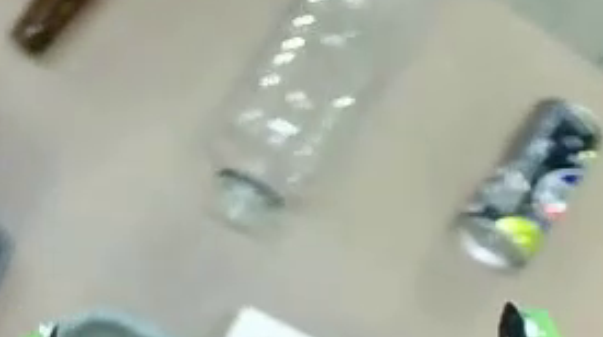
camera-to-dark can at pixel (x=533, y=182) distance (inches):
18.9
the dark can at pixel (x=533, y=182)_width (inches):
2.1
